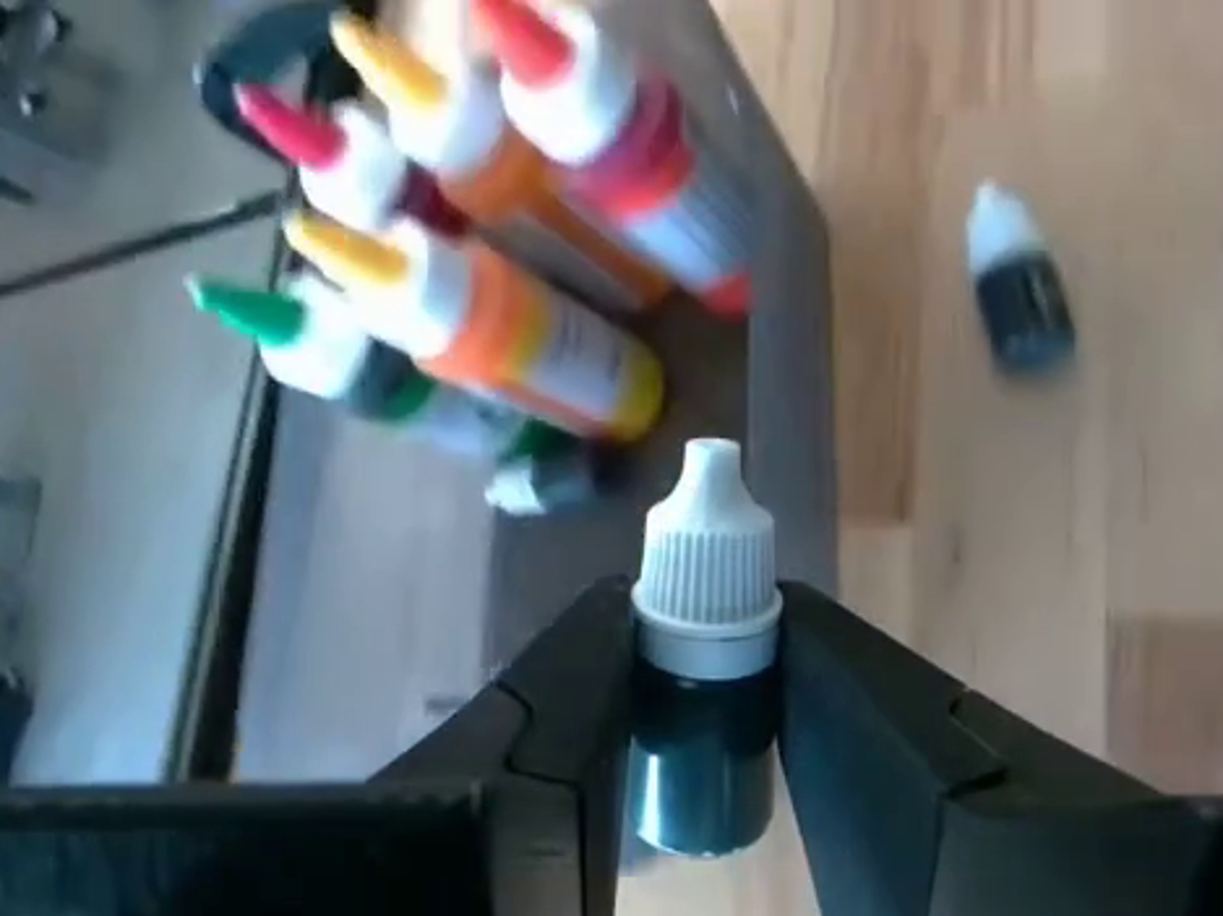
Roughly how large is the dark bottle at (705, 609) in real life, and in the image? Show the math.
True span: about 4.7 cm
Edge pixels: (700, 854), (710, 439)
Span in the image = sqrt((710 - 700)^2 + (854 - 439)^2) = 415 px
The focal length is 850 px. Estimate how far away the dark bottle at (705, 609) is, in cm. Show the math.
Depth = focal length * true span / span in the image = 850 * 4.7 / 415 = 9.6 cm
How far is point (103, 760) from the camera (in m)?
2.06
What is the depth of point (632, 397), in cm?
24.7
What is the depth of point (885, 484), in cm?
21.9
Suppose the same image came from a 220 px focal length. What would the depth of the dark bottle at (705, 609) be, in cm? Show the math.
Depth = focal length * true span / span in the image = 220 * 4.7 / 415 = 2.5 cm
